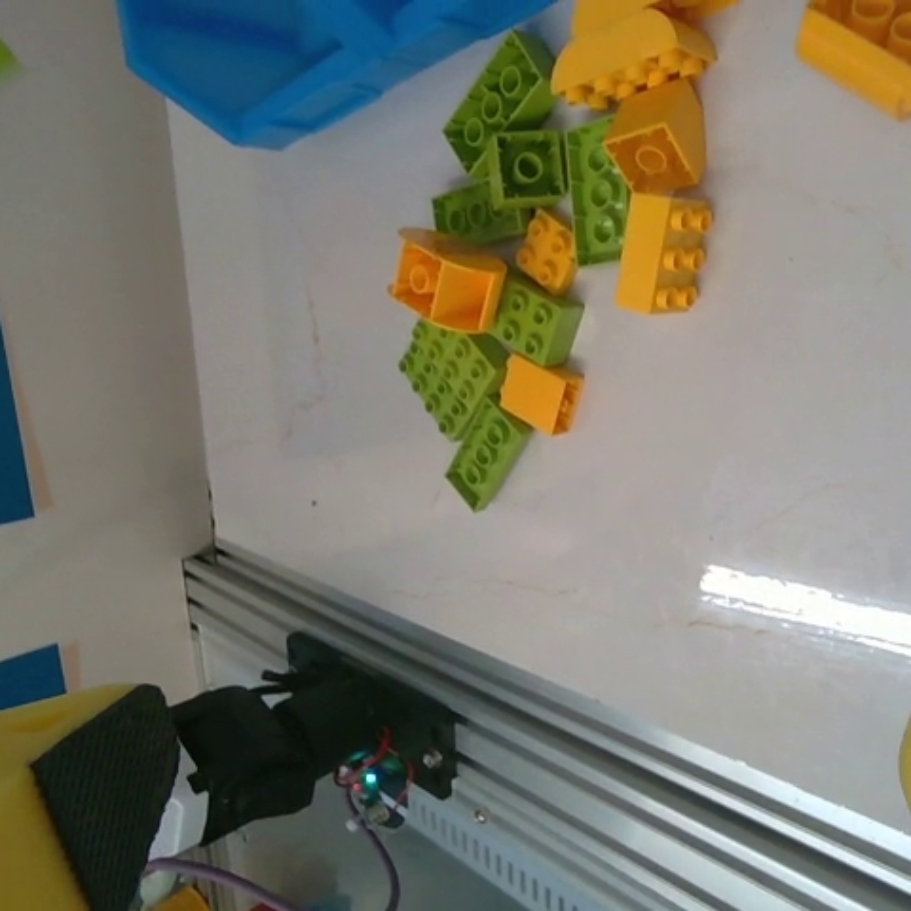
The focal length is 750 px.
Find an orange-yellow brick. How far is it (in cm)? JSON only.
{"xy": [541, 397], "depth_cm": 38.1}
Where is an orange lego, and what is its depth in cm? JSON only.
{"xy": [665, 236], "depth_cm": 30.1}
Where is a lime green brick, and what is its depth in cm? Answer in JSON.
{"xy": [496, 437], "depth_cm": 41.9}
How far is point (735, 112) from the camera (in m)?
0.303
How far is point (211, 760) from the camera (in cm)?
45.5
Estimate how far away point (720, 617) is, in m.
0.351
